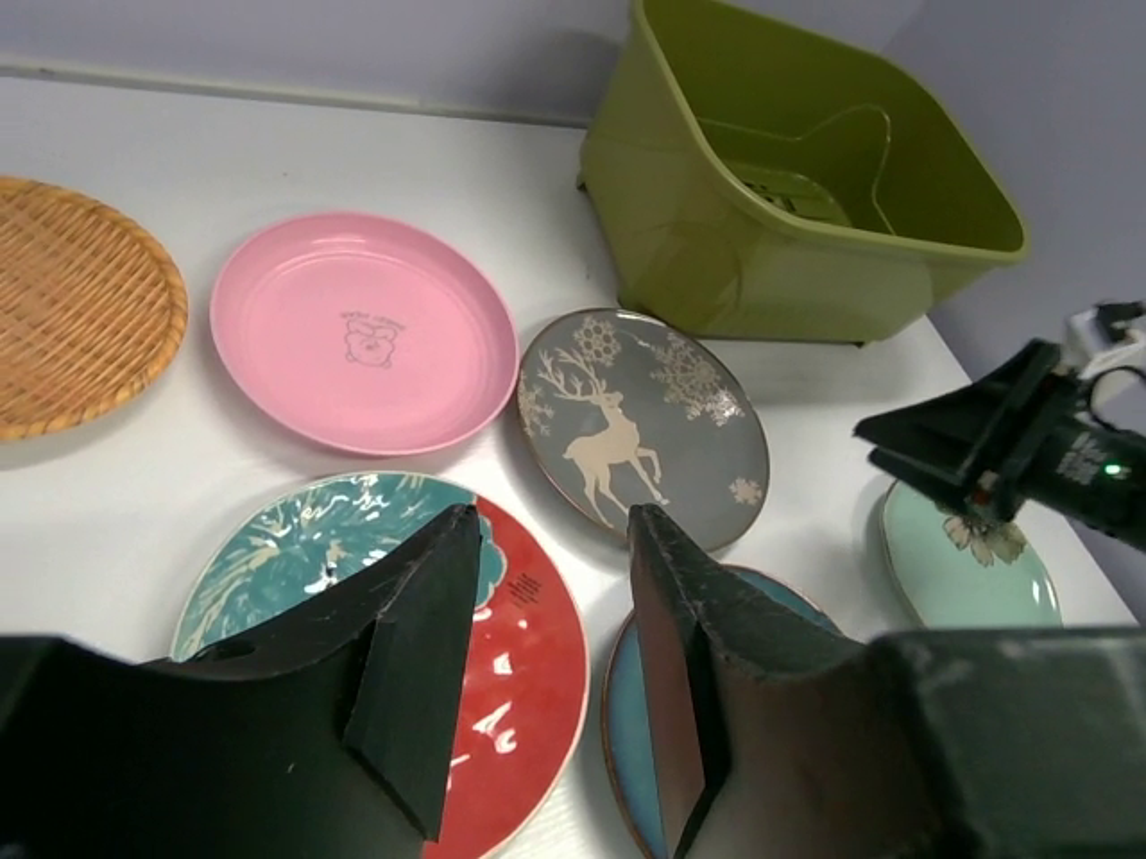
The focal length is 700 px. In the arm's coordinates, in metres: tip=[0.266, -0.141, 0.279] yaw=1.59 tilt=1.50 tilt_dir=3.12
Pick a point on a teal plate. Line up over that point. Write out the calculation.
Teal plate: pixel (627, 741)
Where the gripper would land: (356, 746)
Gap right in the image ~ 0.146 m
Gap up in the image ~ 0.010 m
Image right, in the arm's axes = (cos(yaw), sin(yaw)) = (cos(1.59), sin(1.59)) = (-0.019, 1.000)
Image up, in the arm's axes = (-sin(yaw), cos(yaw)) = (-1.000, -0.019)
Move = gap right * image right + gap up * image up = 0.146 * (-0.019, 1.000) + 0.010 * (-1.000, -0.019) = (-0.013, 0.146) m
Target = tip + move = (0.266, -0.141) + (-0.013, 0.146) = (0.253, 0.005) m
Length of the move = sqrt((-0.013)**2 + 0.146**2) = 0.147 m
Lined up already (within 0.02 m)? 0.147 >= 0.02, so no
